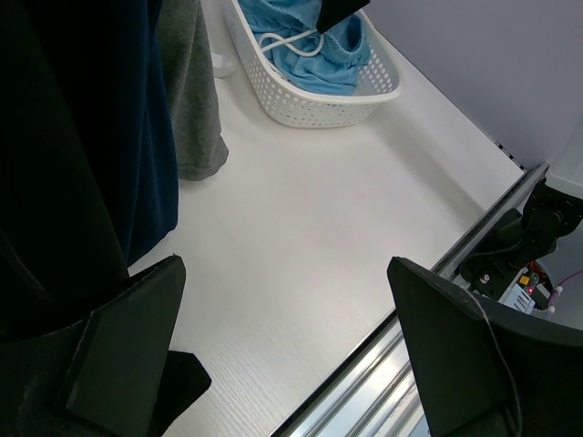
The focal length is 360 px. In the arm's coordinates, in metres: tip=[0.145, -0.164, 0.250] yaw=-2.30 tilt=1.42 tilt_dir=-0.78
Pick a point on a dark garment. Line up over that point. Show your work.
Dark garment: pixel (100, 45)
Where the gripper would land: (211, 364)
Gap right in the picture ≈ -0.084 m
Gap up in the picture ≈ 0.061 m
Picture right, in the arm's axes = (cos(yaw), sin(yaw)) = (cos(-2.30), sin(-2.30)) = (-0.666, -0.746)
Picture up, in the arm's axes = (-sin(yaw), cos(yaw)) = (0.746, -0.666)
Move = gap right · picture right + gap up · picture up = -0.084 · (-0.666, -0.746) + 0.061 · (0.746, -0.666) = (0.101, 0.022) m
New position = tip + move = (0.145, -0.164) + (0.101, 0.022) = (0.246, -0.142) m
Distance to move = √(0.101² + 0.022²) = 0.103 m
Lined up to begin with (within 0.02 m)? 0.103 ≥ 0.02, so no
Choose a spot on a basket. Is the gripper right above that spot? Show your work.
Basket: pixel (294, 106)
Where the gripper would land: (211, 364)
Gap right in the picture ≈ 0.064 m
Gap up in the picture ≈ 0.327 m
Picture right, in the arm's axes = (cos(yaw), sin(yaw)) = (cos(-2.30), sin(-2.30)) = (-0.666, -0.746)
Picture up, in the arm's axes = (-sin(yaw), cos(yaw)) = (0.746, -0.666)
Move = gap right · picture right + gap up · picture up = 0.064 · (-0.666, -0.746) + 0.327 · (0.746, -0.666) = (0.201, -0.266) m
New position = tip + move = (0.145, -0.164) + (0.201, -0.266) = (0.346, -0.430) m
Distance to move = √(0.201² + (-0.266)²) = 0.333 m
Lined up (within 0.02 m)? 0.333 ≥ 0.02, so no
